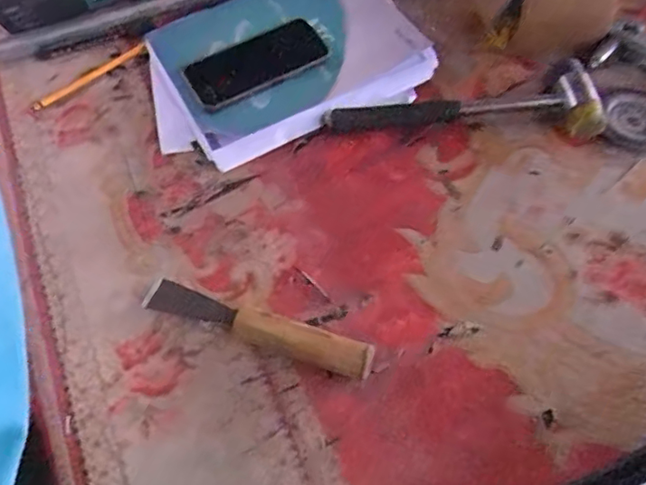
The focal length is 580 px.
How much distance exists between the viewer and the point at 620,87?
2.082 feet

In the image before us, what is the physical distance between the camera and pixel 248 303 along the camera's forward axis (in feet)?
1.808

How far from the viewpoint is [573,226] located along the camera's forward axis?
0.563 metres

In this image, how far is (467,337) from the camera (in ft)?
1.723

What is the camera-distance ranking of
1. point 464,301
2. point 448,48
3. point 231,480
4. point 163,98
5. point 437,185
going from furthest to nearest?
point 448,48 > point 163,98 > point 437,185 > point 464,301 > point 231,480

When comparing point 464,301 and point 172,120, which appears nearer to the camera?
point 464,301

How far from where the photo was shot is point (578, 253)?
55.4cm

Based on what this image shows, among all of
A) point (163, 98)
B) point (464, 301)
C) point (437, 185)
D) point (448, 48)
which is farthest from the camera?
point (448, 48)

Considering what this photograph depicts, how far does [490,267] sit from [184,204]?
1.034ft

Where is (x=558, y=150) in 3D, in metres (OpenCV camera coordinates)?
(0.252, -0.098, 0.624)

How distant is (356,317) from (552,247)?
200 millimetres

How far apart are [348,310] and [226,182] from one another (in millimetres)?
197

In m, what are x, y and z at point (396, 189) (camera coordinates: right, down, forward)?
(0.076, -0.055, 0.603)

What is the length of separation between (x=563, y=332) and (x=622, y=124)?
24.3 cm

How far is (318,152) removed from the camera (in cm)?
62.7

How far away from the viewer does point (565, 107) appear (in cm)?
62.5

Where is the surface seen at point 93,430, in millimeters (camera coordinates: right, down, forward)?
(-190, 155, 483)

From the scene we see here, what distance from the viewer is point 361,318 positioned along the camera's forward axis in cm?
53.5

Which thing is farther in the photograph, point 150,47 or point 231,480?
point 150,47

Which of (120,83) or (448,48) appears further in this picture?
(448,48)

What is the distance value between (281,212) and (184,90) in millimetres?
187

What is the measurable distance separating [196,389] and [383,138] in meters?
0.321

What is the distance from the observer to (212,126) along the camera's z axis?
0.626m
